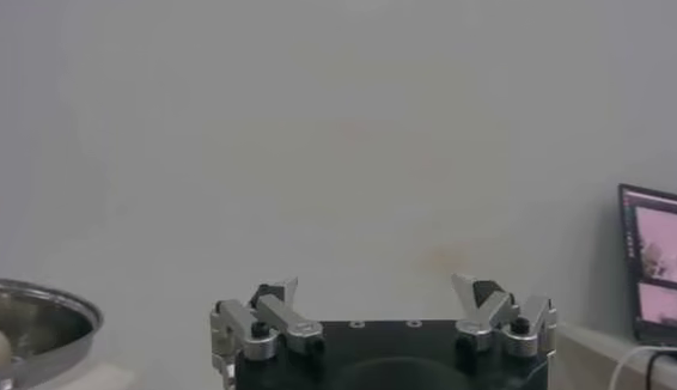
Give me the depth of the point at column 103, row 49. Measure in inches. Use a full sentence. The range from the camera to the point at column 103, row 49 is 27.8 inches.
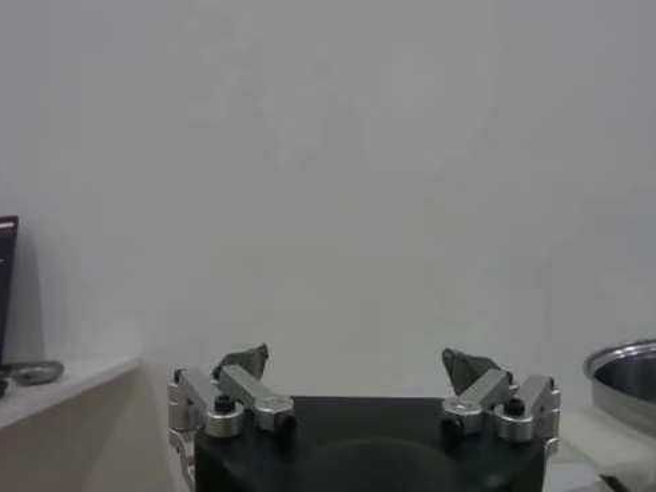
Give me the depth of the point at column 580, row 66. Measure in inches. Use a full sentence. The range from the camera to the point at column 580, row 66 is 25.0 inches.
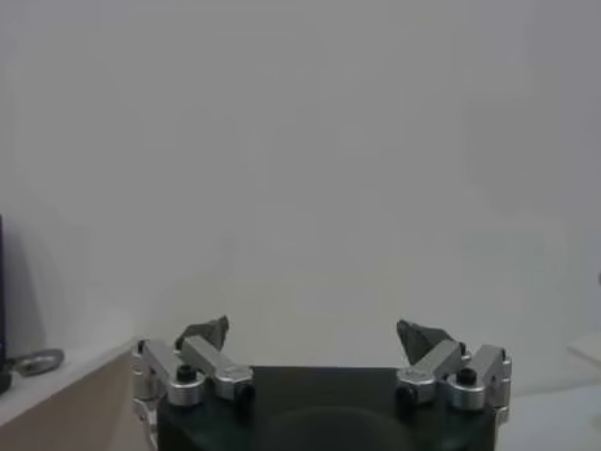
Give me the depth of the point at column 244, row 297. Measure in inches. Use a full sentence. The range from the camera to the point at column 244, row 297 is 26.5 inches.
